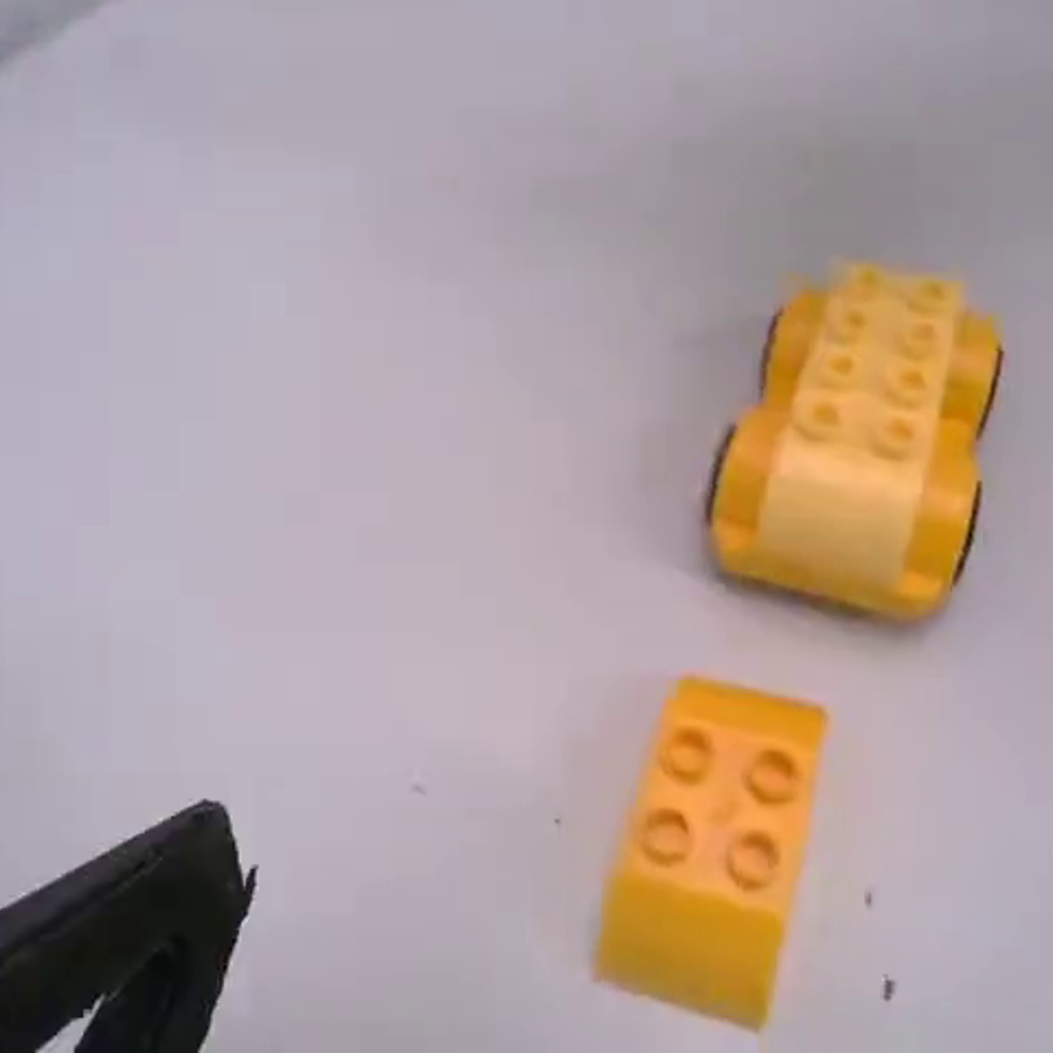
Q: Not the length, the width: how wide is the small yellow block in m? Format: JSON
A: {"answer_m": 0.031}
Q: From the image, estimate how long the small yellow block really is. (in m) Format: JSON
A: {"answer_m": 0.058}
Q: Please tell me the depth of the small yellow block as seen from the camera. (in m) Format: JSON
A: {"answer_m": 0.152}
